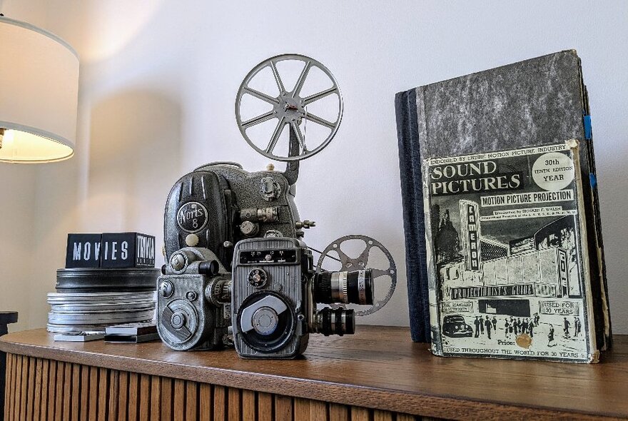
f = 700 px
Camera-wise, the hardcover book @ (500,129) or the black box @ (127,250), which is closer? -> The hardcover book.
What's nearer the camera in this picture, the camera lens @ (344,287) or the spot at pixel (603,116)? -> The camera lens @ (344,287).
How far would I have to move to get from the hardcover book @ (500,129) to the black box @ (127,250) in a straight line? -> 0.457 meters.
How much distance separates the camera from the spot at pixel (454,142)? -> 0.659 meters.
